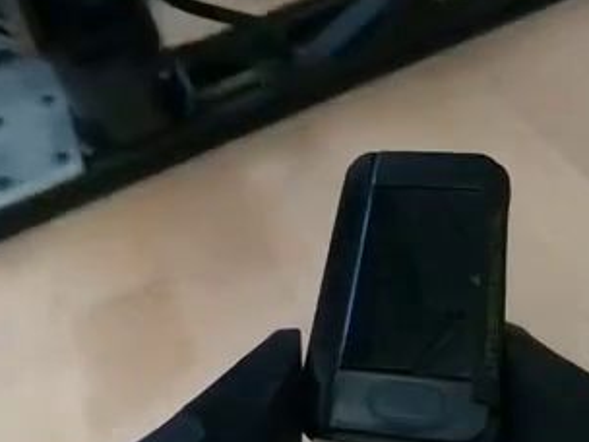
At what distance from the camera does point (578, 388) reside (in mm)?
77

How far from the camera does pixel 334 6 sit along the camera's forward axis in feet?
1.19

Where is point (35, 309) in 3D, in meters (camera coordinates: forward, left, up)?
(0.290, 0.117, -0.040)

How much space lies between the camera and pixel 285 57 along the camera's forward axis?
340mm

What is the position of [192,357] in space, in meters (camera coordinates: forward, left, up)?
(0.255, 0.041, -0.056)

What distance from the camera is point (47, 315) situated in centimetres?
28.6

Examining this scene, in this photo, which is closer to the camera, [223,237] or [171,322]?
[171,322]

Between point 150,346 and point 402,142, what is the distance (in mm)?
152

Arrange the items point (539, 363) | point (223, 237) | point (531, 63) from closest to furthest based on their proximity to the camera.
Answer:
point (539, 363) → point (223, 237) → point (531, 63)

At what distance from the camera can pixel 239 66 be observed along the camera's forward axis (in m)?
0.34

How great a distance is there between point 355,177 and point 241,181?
0.21 m

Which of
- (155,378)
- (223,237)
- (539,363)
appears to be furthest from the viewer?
(223,237)

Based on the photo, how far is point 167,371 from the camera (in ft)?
0.83

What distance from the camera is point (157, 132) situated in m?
0.32

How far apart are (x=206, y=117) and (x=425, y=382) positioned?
260 mm

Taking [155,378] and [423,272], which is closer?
[423,272]

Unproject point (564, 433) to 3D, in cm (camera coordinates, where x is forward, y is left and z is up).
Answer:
(7.1, -3.2, -2.5)

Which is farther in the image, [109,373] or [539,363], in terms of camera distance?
[109,373]

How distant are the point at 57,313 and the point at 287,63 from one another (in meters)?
0.17

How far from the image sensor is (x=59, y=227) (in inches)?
12.65

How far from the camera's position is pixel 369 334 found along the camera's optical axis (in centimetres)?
9.3

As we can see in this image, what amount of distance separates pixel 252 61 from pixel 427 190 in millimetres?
254

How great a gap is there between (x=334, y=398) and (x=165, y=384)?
0.17m
